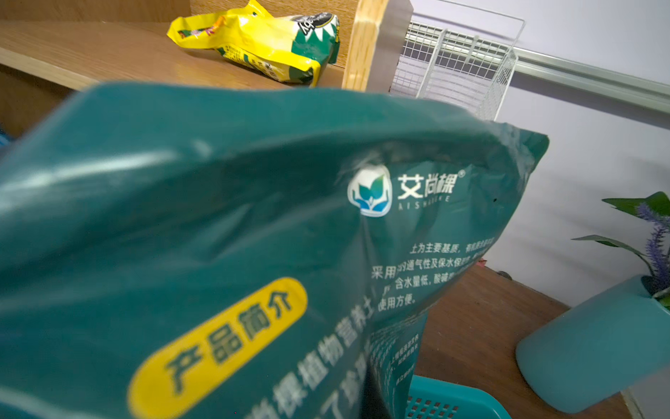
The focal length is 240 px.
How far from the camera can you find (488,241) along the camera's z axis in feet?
0.323

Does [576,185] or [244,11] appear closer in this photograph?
[244,11]

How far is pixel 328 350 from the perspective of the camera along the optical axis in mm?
56

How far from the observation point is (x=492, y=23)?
0.397 m

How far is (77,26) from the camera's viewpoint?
0.231 meters

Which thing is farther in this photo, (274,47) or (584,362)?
(584,362)

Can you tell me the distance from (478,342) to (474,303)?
84 millimetres

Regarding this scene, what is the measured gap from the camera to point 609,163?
424 millimetres

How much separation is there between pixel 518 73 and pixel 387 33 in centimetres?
44.8

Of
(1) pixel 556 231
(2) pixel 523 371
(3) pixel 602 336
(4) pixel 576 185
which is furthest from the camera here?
(1) pixel 556 231

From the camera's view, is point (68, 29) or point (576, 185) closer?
point (68, 29)

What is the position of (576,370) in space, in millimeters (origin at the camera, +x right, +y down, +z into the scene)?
(341, 213, 338)

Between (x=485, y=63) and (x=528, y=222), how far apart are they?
32.8 centimetres

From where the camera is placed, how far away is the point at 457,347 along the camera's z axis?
42.6cm

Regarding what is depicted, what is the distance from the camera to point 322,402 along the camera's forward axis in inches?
2.08

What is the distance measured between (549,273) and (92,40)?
83.9cm

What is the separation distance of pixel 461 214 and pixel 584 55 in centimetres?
50.2

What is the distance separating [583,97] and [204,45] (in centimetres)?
56.9

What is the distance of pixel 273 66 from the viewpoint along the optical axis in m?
0.205

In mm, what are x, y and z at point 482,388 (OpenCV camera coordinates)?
(234, 264, 382)

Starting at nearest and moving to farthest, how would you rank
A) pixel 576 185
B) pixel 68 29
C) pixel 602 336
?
pixel 68 29
pixel 602 336
pixel 576 185

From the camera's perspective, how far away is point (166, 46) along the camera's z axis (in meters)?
0.242

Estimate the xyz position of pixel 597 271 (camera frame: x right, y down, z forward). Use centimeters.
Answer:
(56.7, 12.4, 51.3)
